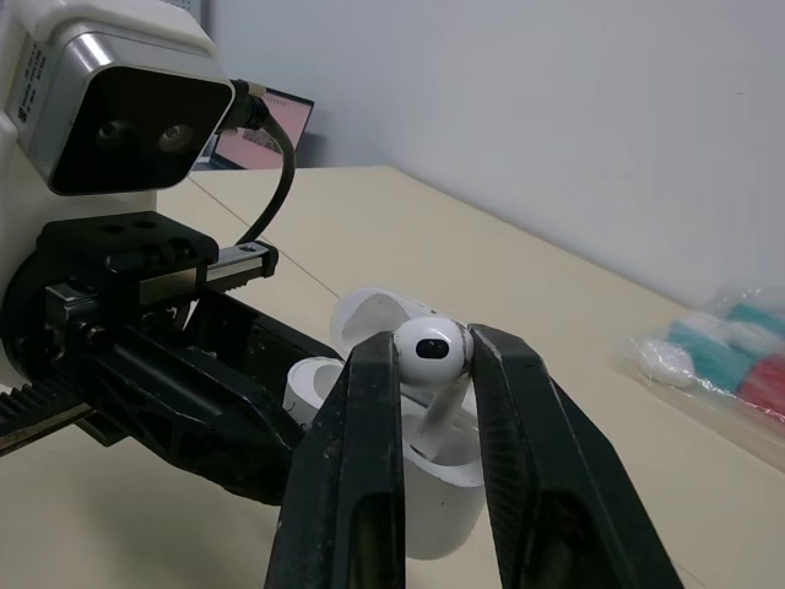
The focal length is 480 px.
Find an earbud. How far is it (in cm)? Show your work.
Pixel: (434, 346)
Edges: (429, 317), (441, 385)
Span in the image = √((441 − 429)² + (385 − 317)²) = 69 px
Actual span ≈ 1.4 cm
Distance = focal length × actual span ÷ span in the image = 480 × 1.4 ÷ 69 = 9.7 cm
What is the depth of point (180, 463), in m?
0.104
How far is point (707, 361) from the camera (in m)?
0.425
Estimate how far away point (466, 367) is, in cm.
9.4
